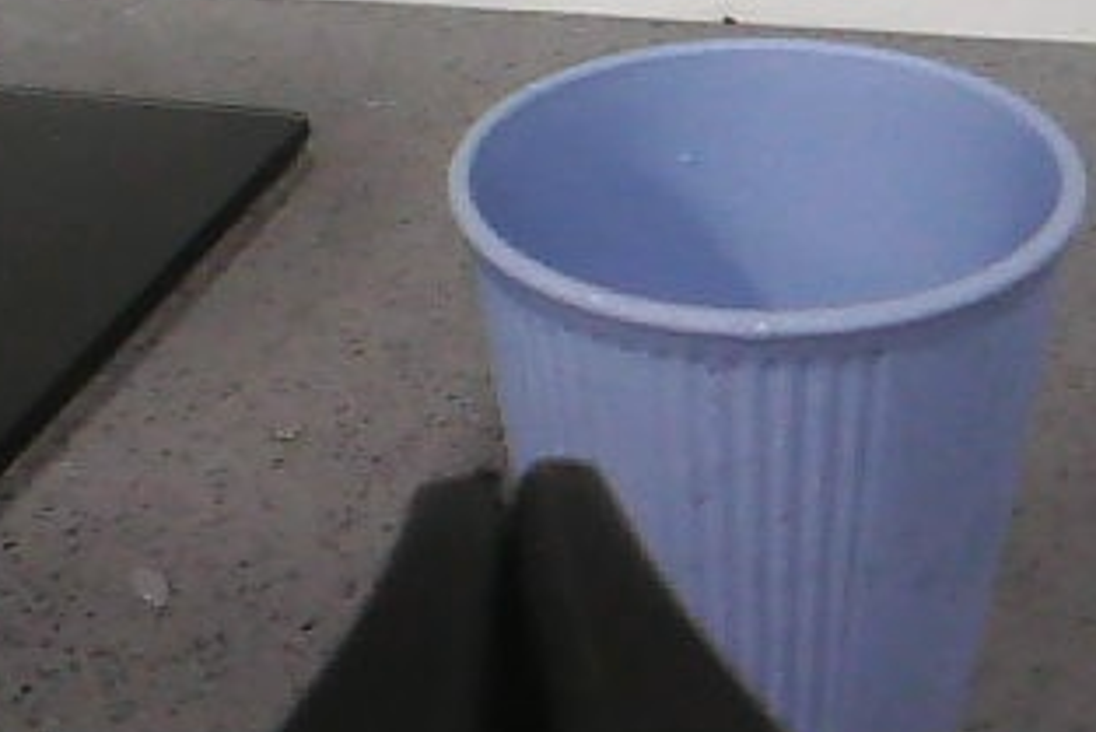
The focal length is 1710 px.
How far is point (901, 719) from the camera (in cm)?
23.2
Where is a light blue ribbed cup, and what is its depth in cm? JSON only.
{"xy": [768, 380], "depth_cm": 19.4}
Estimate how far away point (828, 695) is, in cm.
22.2
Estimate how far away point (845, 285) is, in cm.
26.5
